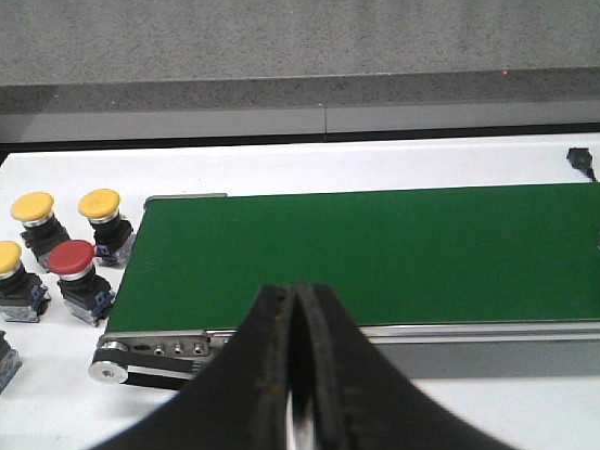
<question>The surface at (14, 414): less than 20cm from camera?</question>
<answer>Nope</answer>
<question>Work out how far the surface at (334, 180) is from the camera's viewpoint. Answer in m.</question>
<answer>Approximately 0.618m.</answer>
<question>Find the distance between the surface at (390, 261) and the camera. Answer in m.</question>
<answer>Maybe 0.434m.</answer>
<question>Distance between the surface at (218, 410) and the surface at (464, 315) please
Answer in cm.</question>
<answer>Roughly 35.3cm.</answer>
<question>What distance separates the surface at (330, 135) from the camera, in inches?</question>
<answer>The camera is 26.7in from the surface at (330, 135).</answer>
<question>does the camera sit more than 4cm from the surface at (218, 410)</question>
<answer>Yep</answer>
